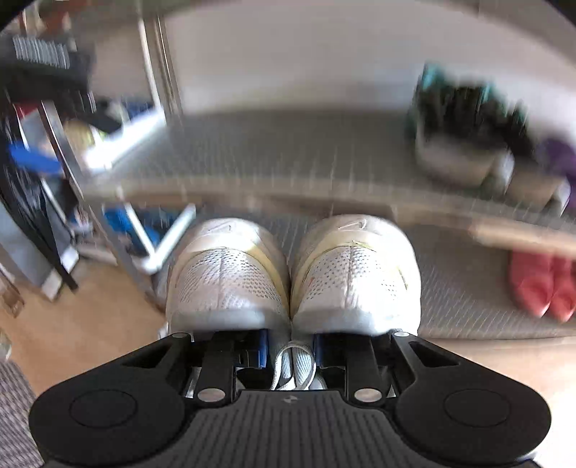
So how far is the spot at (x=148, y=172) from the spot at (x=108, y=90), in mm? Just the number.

400

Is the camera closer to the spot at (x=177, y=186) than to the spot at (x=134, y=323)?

yep

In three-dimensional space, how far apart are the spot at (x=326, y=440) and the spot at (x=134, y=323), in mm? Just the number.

569

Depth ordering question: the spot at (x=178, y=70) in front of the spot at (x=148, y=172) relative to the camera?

nope

